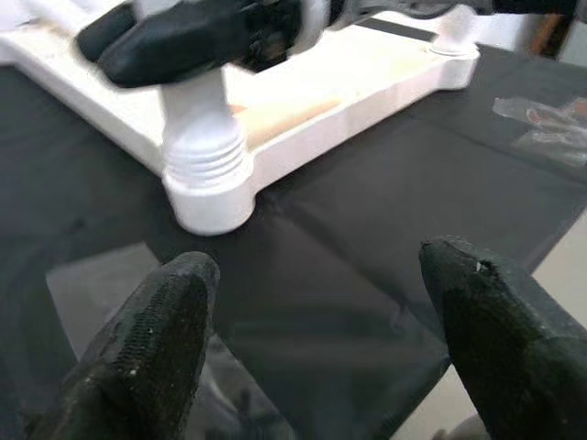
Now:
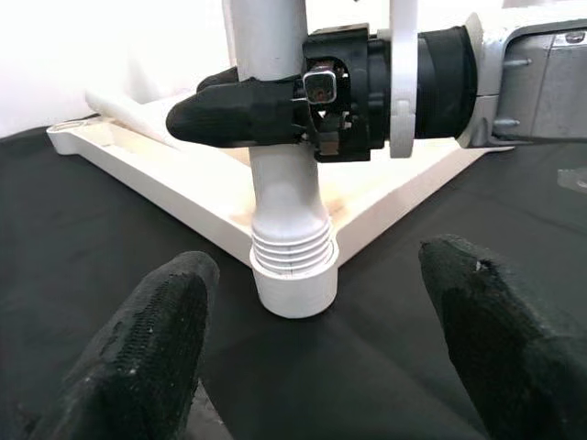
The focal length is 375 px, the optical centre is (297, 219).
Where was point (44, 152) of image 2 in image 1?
out of view
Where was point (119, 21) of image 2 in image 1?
out of view
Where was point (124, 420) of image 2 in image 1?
on the gripper
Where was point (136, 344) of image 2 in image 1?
on the gripper
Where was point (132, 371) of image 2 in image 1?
on the gripper
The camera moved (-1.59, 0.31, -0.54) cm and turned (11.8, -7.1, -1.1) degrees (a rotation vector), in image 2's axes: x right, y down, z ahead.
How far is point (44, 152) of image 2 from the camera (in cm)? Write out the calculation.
Same point in image 1: out of view, so can't triangulate
Estimated depth ≈ 49.3 cm
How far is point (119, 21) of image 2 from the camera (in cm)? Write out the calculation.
Same point in image 1: out of view, so can't triangulate
Estimated depth ≈ 60.1 cm
